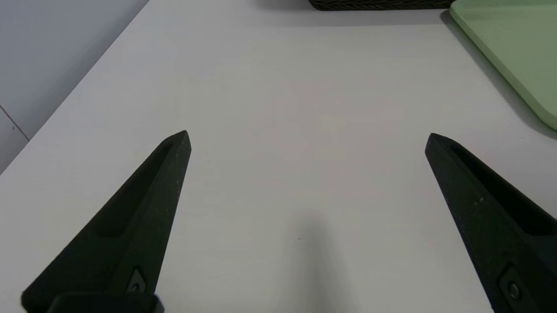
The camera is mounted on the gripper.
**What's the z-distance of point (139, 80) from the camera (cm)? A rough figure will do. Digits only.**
33

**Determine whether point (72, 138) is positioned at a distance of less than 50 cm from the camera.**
yep

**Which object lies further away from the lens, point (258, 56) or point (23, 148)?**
point (258, 56)

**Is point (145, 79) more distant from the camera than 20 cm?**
yep

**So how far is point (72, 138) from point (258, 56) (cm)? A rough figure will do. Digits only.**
20

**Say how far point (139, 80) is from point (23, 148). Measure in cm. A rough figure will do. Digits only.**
12

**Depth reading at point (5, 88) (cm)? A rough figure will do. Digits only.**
26

